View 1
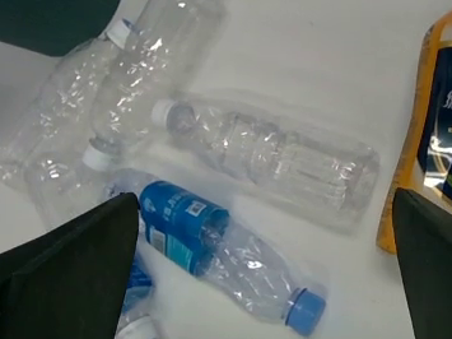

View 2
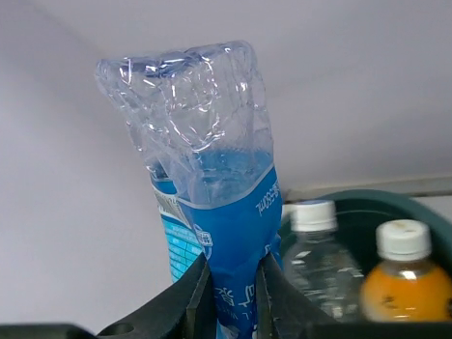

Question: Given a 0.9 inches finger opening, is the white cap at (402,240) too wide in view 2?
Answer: yes

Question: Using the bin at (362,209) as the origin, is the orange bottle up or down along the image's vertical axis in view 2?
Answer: down

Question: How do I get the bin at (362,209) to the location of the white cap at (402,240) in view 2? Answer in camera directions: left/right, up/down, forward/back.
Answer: right: 0.4 inches, down: 0.8 inches, back: 2.1 inches

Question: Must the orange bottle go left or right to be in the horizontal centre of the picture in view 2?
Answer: left

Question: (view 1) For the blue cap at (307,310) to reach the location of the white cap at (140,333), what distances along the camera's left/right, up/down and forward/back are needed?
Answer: left: 5.7 inches, down: 1.5 inches, forward: 2.1 inches

